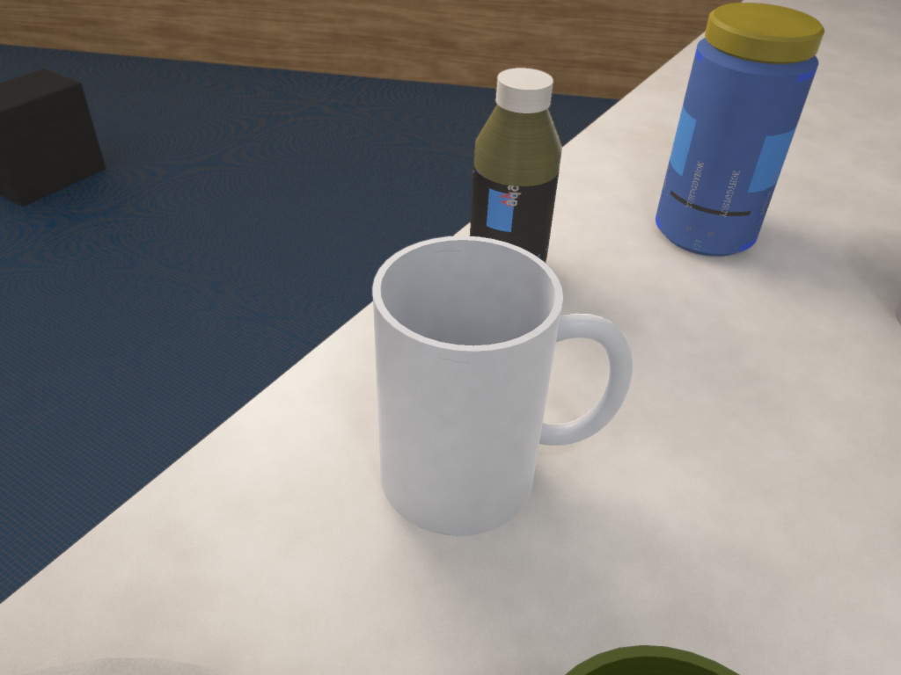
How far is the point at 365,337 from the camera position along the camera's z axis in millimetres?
439

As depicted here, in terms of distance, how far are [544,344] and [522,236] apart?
0.177m

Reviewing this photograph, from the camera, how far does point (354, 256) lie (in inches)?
81.23

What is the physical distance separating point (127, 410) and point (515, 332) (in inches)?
57.43

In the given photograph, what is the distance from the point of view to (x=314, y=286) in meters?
1.952

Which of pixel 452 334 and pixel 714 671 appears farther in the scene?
pixel 452 334

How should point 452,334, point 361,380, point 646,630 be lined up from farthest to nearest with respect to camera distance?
point 361,380 → point 452,334 → point 646,630

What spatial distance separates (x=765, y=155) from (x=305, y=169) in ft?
6.925

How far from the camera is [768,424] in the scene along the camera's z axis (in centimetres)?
39.7

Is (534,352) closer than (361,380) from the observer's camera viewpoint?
Yes

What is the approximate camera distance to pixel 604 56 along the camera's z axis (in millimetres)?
2829

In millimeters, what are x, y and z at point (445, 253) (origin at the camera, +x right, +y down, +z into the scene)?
(-2, -36, 323)

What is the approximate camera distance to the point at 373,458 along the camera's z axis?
0.371 metres

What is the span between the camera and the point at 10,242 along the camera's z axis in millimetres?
2059

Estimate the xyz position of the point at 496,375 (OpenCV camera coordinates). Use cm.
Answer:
(1.7, 1.4, 27.6)

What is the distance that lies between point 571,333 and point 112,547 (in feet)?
0.712

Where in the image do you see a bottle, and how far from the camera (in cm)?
(517,164), 41.7 cm

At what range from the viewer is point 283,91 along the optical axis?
113.07 inches
